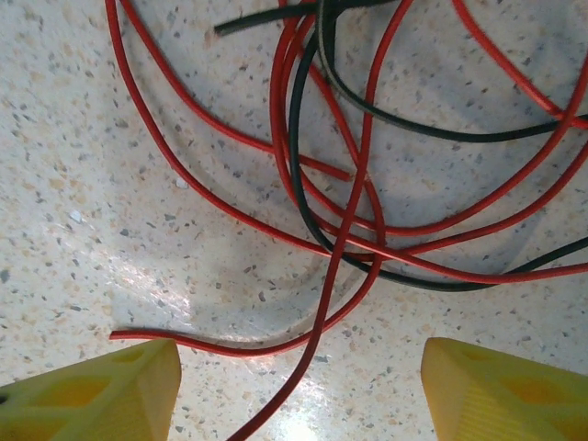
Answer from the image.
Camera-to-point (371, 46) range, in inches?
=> roughly 5 inches
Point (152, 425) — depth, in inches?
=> roughly 3 inches
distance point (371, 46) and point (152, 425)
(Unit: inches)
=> roughly 5 inches
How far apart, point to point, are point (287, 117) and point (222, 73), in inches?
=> roughly 1 inch
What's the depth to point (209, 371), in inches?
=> roughly 5 inches
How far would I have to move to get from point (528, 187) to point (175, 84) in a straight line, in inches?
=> roughly 5 inches
